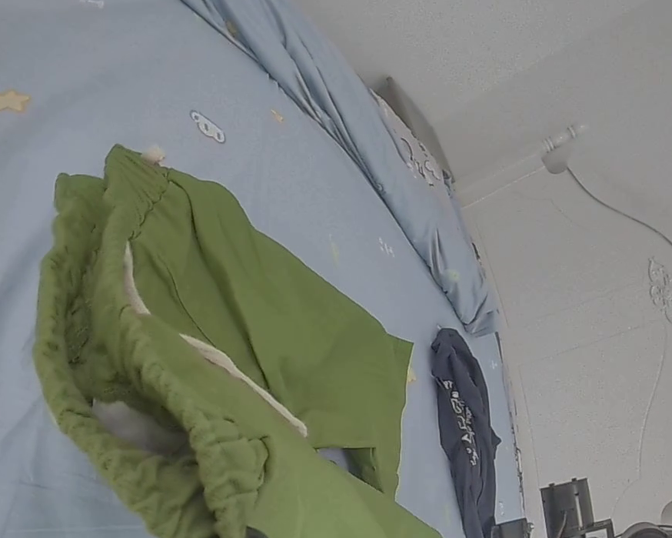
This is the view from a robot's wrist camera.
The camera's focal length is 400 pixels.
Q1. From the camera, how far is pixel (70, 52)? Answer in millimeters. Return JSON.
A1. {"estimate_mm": 311}

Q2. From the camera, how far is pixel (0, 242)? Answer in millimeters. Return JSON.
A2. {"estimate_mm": 193}

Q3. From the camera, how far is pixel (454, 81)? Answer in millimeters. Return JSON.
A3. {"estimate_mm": 1869}

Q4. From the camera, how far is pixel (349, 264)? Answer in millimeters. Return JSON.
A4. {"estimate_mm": 596}

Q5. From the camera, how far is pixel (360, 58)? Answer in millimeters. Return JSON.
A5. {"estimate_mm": 1729}

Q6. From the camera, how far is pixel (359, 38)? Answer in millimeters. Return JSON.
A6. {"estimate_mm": 1656}

